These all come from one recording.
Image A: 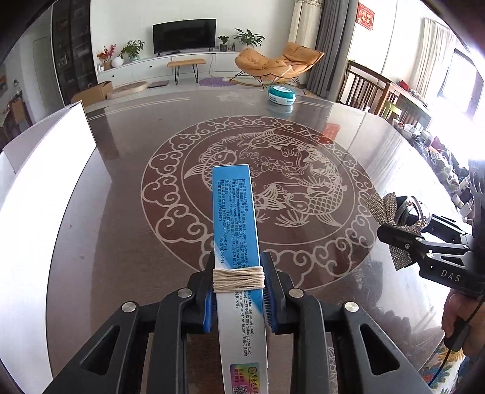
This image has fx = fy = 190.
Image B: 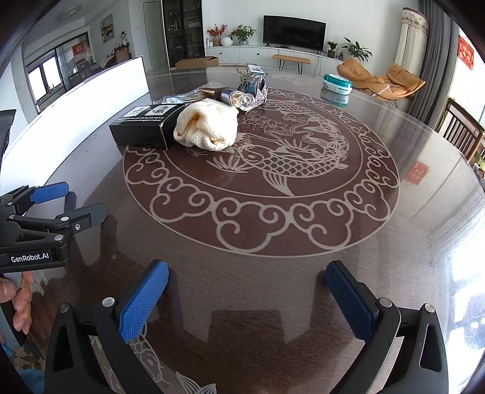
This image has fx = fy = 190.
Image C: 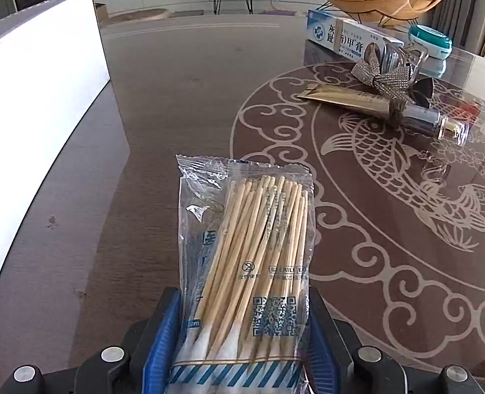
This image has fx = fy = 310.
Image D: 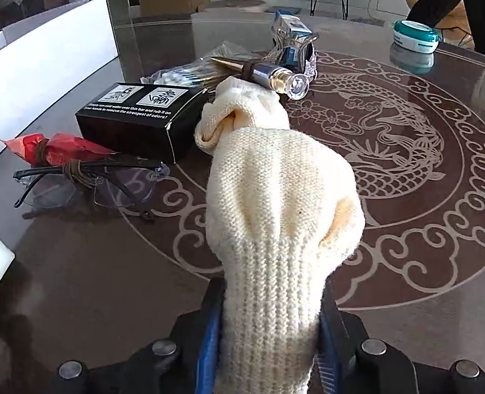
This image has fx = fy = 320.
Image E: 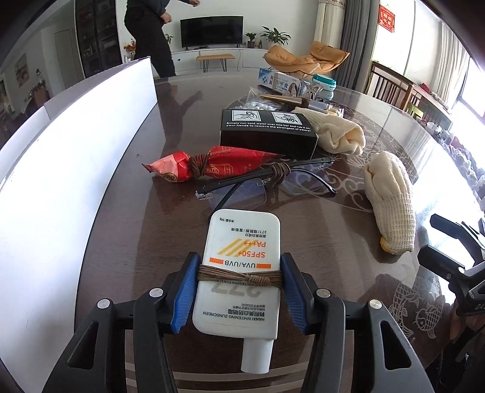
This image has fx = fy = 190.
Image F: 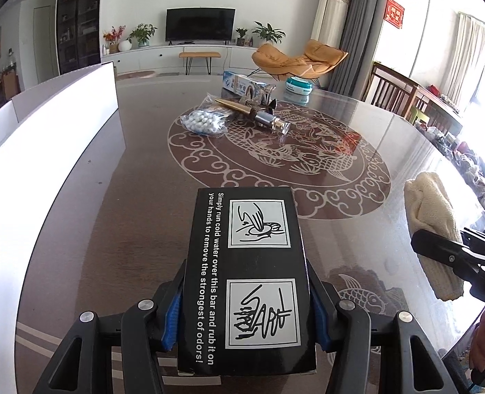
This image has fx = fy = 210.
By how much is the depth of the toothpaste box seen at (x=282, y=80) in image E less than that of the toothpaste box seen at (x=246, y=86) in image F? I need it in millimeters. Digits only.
79
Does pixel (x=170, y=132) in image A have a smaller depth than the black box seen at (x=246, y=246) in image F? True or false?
false
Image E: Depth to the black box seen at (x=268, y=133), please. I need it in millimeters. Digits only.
172
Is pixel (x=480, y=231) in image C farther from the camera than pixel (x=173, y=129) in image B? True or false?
false
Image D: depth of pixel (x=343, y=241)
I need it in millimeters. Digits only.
105
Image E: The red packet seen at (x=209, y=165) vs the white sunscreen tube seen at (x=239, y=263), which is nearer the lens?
white sunscreen tube
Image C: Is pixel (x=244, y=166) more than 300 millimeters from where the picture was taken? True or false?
false
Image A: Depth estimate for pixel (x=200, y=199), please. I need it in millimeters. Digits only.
214
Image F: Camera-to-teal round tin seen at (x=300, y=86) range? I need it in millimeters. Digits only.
491
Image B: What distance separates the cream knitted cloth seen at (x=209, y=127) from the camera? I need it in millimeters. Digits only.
143
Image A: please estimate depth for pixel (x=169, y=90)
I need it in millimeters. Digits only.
1787
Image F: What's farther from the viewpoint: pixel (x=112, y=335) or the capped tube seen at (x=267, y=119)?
capped tube seen at (x=267, y=119)
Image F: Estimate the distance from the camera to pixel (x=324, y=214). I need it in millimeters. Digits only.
209
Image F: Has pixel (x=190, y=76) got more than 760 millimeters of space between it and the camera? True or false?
false
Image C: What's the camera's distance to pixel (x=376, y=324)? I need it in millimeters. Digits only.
118
